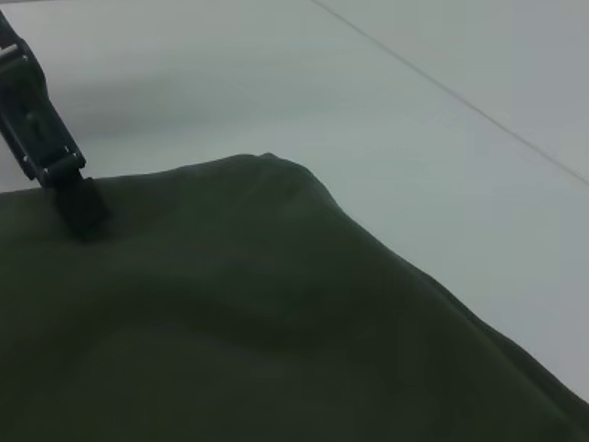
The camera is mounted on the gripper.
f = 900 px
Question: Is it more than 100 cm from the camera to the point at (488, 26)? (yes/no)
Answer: no

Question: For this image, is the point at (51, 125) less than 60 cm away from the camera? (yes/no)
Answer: yes

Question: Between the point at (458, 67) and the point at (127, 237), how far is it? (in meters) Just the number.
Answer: 0.318

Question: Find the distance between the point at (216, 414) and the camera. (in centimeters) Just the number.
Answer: 32.4

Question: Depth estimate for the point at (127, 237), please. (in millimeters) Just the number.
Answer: 419

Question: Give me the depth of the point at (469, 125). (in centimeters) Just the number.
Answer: 56.5

